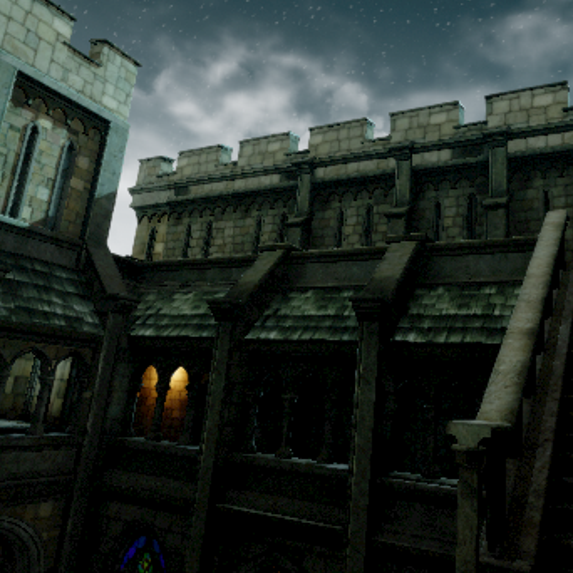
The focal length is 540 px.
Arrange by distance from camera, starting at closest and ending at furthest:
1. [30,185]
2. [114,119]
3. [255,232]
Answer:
[30,185]
[114,119]
[255,232]

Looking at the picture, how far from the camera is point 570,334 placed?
7.63 metres

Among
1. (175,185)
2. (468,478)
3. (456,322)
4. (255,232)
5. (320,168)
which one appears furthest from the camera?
(175,185)

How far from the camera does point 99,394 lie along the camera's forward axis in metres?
13.5

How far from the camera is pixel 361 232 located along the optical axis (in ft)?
53.2

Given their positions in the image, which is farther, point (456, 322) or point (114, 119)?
point (114, 119)

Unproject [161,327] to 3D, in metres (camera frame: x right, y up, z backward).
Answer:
(-2.89, -0.94, -13.67)

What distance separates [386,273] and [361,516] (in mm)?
4480

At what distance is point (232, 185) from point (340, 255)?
26.5 feet

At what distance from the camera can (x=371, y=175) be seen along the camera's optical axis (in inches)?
636

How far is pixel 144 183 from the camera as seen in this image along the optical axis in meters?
22.2

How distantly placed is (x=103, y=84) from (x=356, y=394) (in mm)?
11132

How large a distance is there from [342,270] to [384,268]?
1.83 m

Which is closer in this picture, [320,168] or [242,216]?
[320,168]

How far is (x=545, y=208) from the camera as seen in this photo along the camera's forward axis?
13362 mm

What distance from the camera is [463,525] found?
164 inches

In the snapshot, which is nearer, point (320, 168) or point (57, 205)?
point (57, 205)

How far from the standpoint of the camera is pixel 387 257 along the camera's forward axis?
11.2 m

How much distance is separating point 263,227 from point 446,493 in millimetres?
11673

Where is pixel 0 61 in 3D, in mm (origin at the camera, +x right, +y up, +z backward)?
(-6348, 5179, -13064)

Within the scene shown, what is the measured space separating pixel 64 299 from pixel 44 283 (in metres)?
0.54

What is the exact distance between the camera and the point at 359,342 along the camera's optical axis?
396 inches

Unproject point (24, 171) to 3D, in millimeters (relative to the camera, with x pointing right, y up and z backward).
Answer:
(-6139, 2820, -13868)
